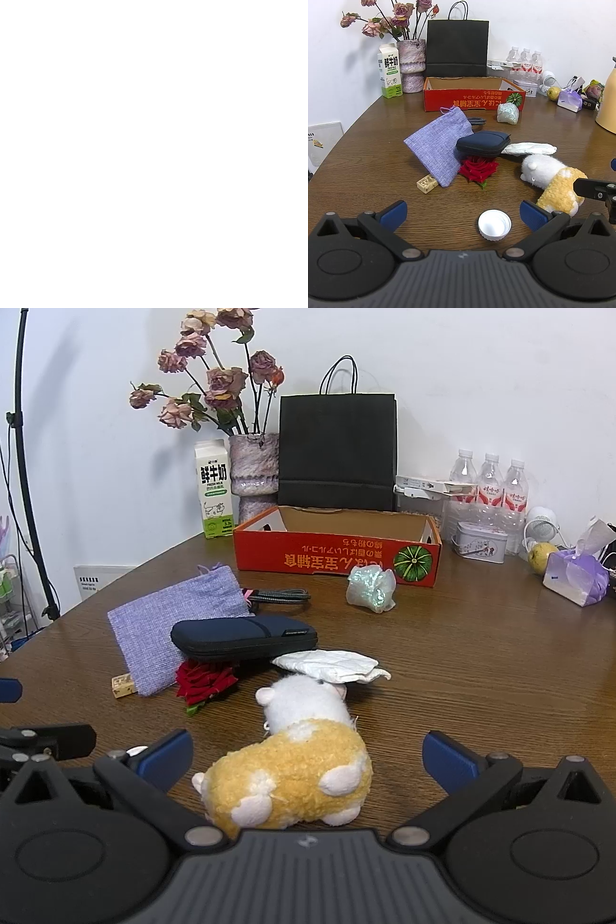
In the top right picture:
Operator: which is nearer, the navy zip case @ [483, 143] or the open red cardboard box @ [474, 99]
Answer in JSON.
Robot: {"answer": "navy zip case"}
Operator: 6 cm: is the small wooden block @ [427, 183] wider than that? Answer in JSON.
Robot: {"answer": false}
Operator: Which is the more distant of the milk carton @ [389, 71] and the white bottle cap @ [494, 225]? Answer in JSON.
Robot: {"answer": "milk carton"}
Operator: Depth estimate for the small wooden block @ [427, 183], please. [cm] Answer in JSON.
Robot: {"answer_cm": 26.2}
